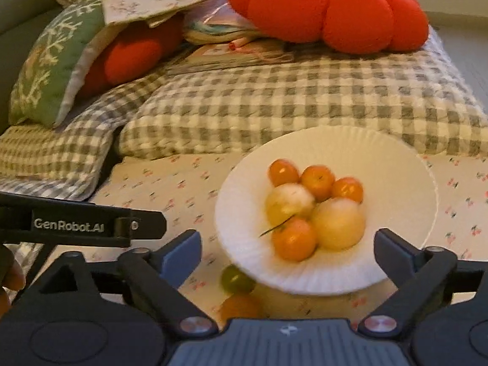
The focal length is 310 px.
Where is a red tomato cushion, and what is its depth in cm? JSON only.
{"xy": [328, 1], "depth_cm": 42.0}
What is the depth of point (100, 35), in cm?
49.1
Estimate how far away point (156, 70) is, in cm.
62.2
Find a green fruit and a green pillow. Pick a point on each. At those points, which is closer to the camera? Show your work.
Green fruit: at (238, 280), depth ≈ 25.8 cm
Green pillow: at (59, 60), depth ≈ 43.5 cm
Compare the depths: 25.8 < 43.5
Closer: green fruit
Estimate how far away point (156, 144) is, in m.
0.444
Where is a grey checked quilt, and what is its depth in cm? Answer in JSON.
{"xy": [311, 102], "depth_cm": 39.8}
